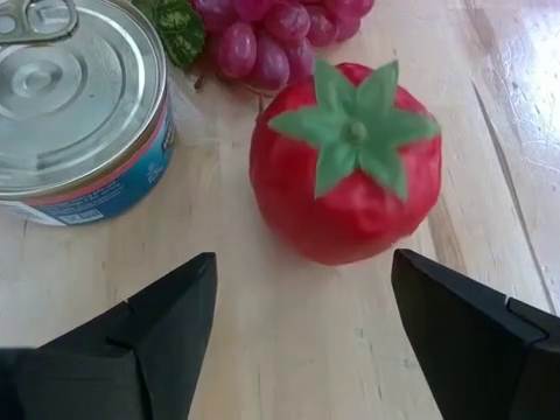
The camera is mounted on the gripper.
Panning a tight window horizontally from the tin can at x=34, y=99 toward the red tomato at x=347, y=163: is that a pan to the right or left?
Right.

Would turning the camera left swing it toward or away from the tin can at x=34, y=99?
Toward.

